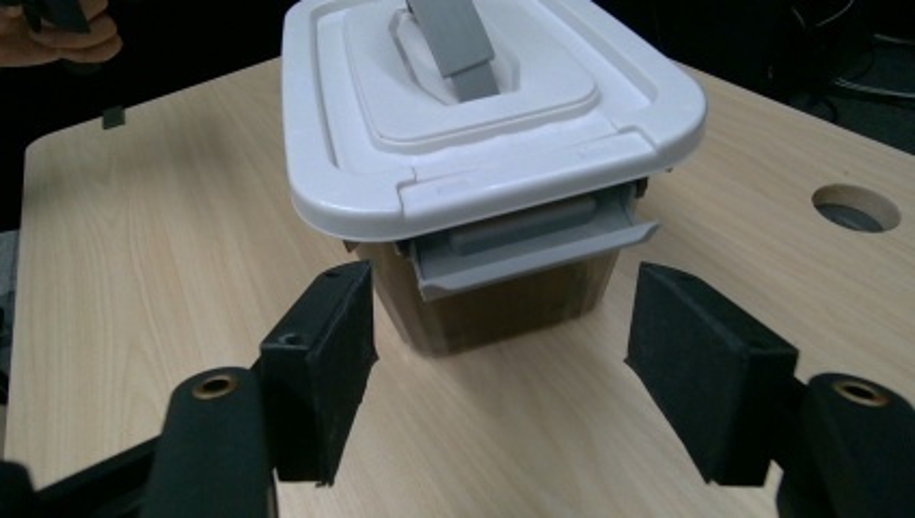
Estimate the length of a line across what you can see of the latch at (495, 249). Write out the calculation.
Actual size ≈ 8.9 cm
Opposite edges: (414, 272), (633, 212)
Size in the image = √((633 − 414)² + (272 − 212)²) = 227 px
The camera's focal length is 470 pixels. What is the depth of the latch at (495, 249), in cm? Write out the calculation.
Depth = focal length × actual size / size in the image = 470 × 8.9 / 227 = 18.4 cm
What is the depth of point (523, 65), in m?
0.213
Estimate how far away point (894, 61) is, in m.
1.717
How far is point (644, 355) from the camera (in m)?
0.097
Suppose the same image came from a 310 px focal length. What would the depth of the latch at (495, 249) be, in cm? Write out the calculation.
Depth = focal length × actual size / size in the image = 310 × 8.9 / 227 = 12.2 cm
